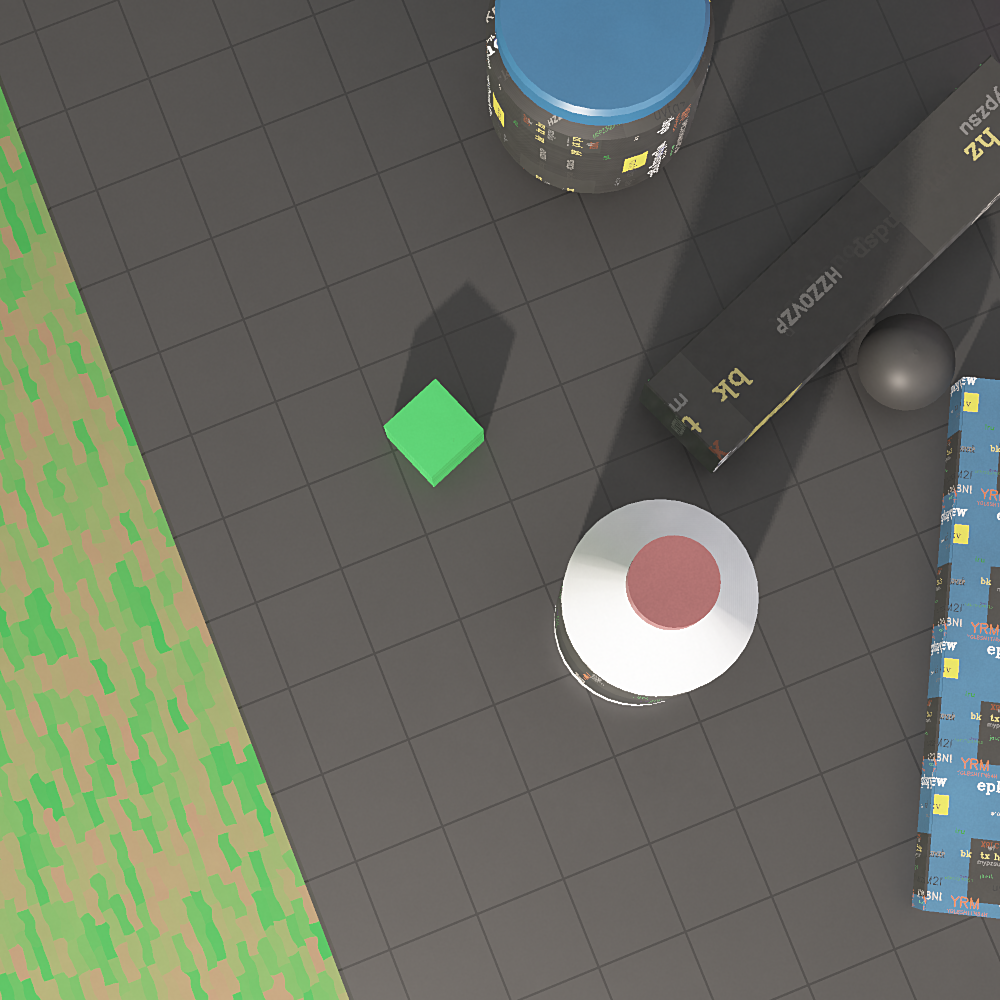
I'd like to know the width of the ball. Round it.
My estimate is 0.04 m.
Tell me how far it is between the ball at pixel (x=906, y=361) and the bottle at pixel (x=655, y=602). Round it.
I'd say 0.22 m.
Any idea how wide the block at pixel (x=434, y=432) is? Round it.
Around 0.03 m, I'd say.
